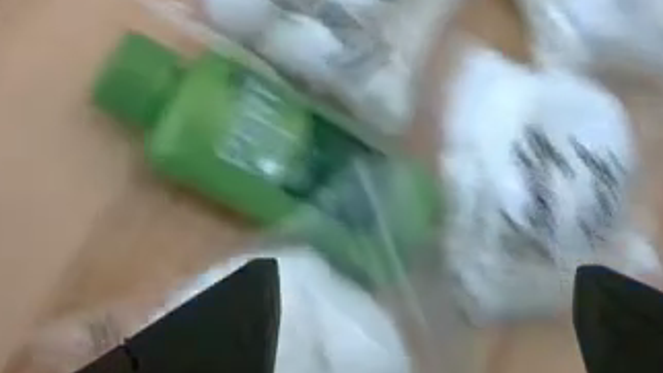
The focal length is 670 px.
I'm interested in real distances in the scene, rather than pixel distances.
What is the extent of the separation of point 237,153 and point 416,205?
5.9 cm

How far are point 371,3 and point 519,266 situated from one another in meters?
0.091

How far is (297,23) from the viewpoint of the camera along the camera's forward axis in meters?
0.185

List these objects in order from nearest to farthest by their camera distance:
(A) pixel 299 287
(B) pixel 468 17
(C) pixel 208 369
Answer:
(C) pixel 208 369, (A) pixel 299 287, (B) pixel 468 17

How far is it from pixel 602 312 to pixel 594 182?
0.130 meters

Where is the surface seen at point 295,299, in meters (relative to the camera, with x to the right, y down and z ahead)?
(-0.009, 0.029, 0.175)

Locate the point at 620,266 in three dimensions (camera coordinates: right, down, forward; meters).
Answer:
(0.094, 0.026, 0.212)

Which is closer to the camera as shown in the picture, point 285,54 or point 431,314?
point 285,54

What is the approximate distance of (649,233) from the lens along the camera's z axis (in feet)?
0.822

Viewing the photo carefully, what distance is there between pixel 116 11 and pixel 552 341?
6.98 inches

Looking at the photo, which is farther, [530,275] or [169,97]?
[530,275]

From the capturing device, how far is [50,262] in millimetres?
176

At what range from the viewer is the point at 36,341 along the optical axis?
0.173 meters

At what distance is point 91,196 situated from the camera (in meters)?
0.182

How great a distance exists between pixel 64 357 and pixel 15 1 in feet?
0.310

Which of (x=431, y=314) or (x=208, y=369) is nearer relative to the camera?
(x=208, y=369)

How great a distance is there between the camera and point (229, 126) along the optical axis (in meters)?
0.178

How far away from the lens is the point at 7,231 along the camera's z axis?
0.173 m

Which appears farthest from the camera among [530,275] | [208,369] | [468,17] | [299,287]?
[468,17]

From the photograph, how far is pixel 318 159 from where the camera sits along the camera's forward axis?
191 mm

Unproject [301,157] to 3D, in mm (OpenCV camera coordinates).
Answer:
(-8, -8, 187)

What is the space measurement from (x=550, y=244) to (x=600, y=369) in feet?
0.371

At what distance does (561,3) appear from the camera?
9.14 inches
